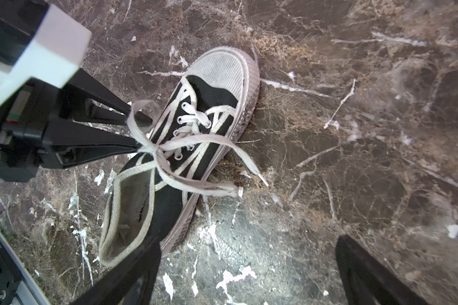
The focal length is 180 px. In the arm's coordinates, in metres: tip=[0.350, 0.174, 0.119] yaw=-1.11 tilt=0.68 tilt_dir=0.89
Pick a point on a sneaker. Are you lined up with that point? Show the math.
Sneaker: pixel (200, 124)
Going straight down, the gripper lands at: (278, 207)
Error right in the picture: about -0.073 m
Error up in the picture: about 0.081 m
Picture right, in the arm's axes = (cos(yaw), sin(yaw)) = (cos(-1.11), sin(-1.11)) = (0.445, -0.896)
Picture up, in the arm's axes = (-sin(yaw), cos(yaw)) = (0.896, 0.445)
Move = error right * picture right + error up * picture up = -0.073 * (0.445, -0.896) + 0.081 * (0.896, 0.445) = (0.040, 0.101) m
Target = tip + move = (0.350, 0.174) + (0.040, 0.101) = (0.390, 0.275) m
Length of the move = sqrt(0.040^2 + 0.101^2) = 0.109 m
Lined up (within 0.02 m)? 0.109 >= 0.02, so no
